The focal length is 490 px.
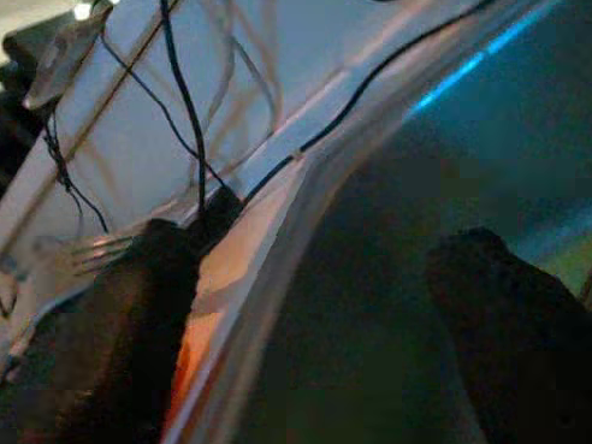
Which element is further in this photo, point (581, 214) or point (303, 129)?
point (303, 129)

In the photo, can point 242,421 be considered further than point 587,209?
No

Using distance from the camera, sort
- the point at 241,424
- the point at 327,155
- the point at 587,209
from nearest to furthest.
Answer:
the point at 241,424
the point at 587,209
the point at 327,155

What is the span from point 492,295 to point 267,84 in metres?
0.447

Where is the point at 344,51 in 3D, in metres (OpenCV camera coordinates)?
(0.047, -0.163, 0.454)

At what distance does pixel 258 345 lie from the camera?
26.6 cm

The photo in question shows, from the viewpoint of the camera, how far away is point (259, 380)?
250 millimetres

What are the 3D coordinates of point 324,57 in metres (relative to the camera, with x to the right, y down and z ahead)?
(0.028, -0.160, 0.463)

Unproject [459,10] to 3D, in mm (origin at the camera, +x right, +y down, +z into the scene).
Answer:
(135, -175, 394)

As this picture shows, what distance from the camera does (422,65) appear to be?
403mm

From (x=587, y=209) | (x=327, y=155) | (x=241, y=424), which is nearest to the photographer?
(x=241, y=424)

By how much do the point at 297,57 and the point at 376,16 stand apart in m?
0.084

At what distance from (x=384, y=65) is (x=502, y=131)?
0.444ft

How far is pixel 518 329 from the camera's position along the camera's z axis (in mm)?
72

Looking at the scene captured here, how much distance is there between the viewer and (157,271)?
81 mm

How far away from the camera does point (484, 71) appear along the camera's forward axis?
34.3 centimetres

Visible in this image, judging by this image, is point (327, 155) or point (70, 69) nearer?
point (327, 155)

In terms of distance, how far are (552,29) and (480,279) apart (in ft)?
0.998

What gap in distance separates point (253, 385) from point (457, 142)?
23.8 centimetres

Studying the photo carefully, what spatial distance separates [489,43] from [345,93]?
158 mm

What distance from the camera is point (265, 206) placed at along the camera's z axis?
0.479m

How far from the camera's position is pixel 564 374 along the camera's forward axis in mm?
65

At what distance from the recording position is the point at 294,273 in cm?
31.5
